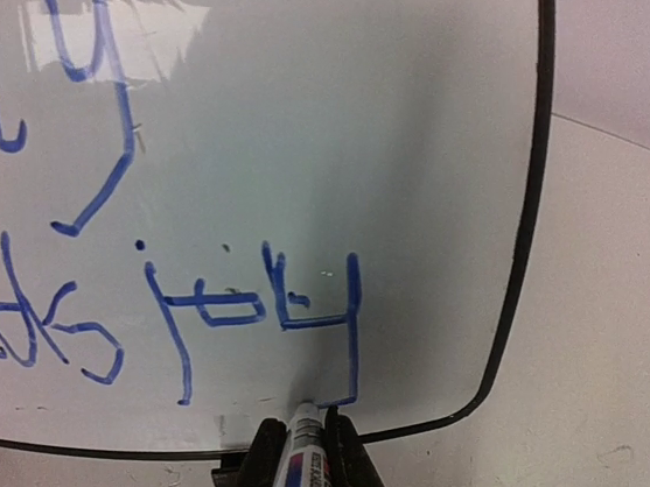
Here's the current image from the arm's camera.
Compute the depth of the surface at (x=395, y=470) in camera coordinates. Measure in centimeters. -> About 16.2 centimeters.
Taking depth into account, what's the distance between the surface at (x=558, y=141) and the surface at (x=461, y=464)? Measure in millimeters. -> About 291 millimeters.
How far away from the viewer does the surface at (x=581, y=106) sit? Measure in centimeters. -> About 36.5 centimeters.
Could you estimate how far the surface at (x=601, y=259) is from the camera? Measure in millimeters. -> About 239 millimeters.
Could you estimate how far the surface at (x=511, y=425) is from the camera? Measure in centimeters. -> About 17.4 centimeters.
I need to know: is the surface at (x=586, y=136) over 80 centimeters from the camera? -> No.
